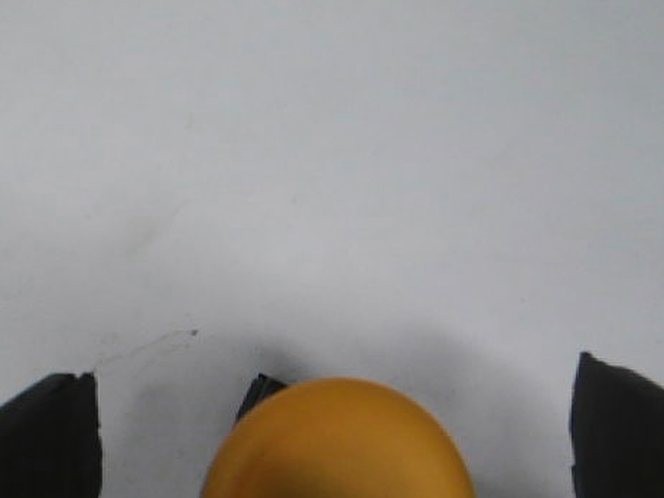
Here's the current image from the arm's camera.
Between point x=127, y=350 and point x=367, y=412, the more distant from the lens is point x=127, y=350.
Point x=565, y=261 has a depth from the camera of 186 millimeters.
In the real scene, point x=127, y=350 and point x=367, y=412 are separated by 88 millimeters, point to point.
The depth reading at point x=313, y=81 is 187 millimeters.
